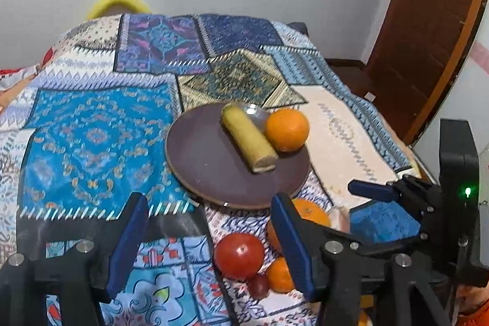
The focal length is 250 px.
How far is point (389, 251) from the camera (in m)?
0.133
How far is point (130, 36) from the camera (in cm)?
50.7
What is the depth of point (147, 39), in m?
0.524
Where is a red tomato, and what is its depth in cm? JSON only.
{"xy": [238, 252], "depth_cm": 20.5}
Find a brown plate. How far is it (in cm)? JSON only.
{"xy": [204, 158], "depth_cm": 32.4}
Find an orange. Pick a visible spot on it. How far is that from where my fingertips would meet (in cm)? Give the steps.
Where the fingertips would meet: at (210, 198), depth ≈ 13.1 cm
Orange: at (286, 127), depth ≈ 32.2 cm
Ahead = object depth - fingertip depth = 32.2 - 13.1 = 19.1 cm
Right of the fingertips ≈ 9.9 cm
Down from the fingertips ≈ -4.3 cm
Distance = √(ahead² + right² + down²) = √(19.1² + 9.9² + (-4.3)²) = 21.9 cm
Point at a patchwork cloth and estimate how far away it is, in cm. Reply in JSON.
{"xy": [79, 140], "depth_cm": 30.0}
